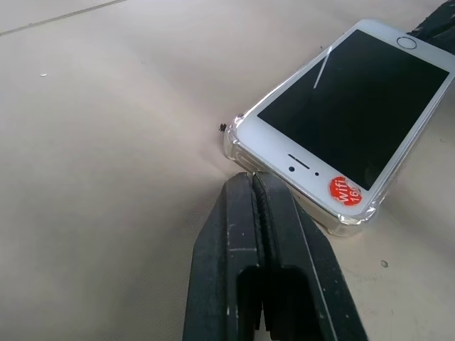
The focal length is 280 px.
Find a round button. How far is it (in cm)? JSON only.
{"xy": [407, 42], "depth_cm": 15.2}
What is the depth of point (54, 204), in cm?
9.2
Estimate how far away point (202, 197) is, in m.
0.099
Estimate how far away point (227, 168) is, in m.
0.109
